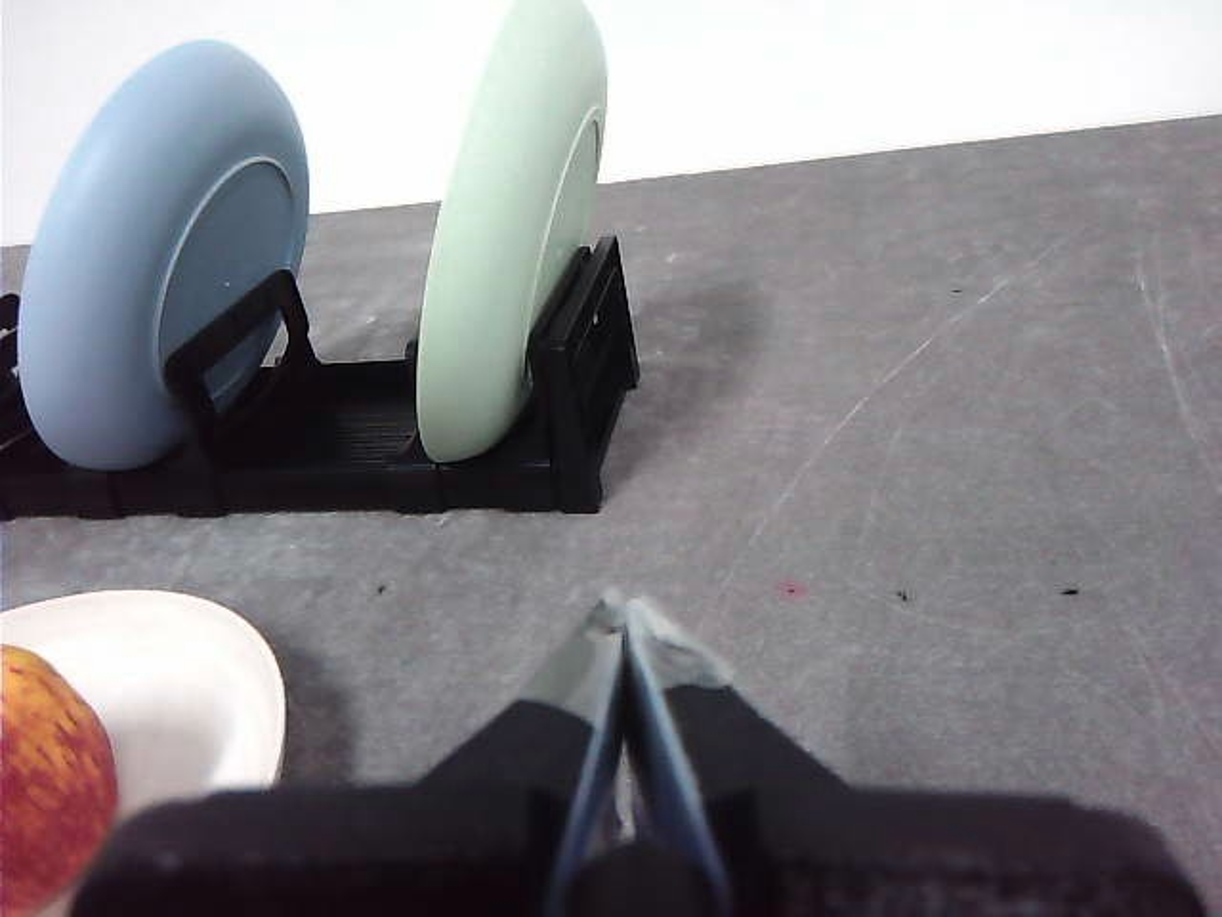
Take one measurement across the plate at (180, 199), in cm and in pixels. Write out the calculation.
True span ~ 17.9 cm
Opposite edges: (37, 430), (272, 79)
Span in pixels = sqrt((272 - 37)**2 + (430 - 79)**2) = 422 px
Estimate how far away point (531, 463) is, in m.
0.356
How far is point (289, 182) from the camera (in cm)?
41.4
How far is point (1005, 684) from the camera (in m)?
0.257
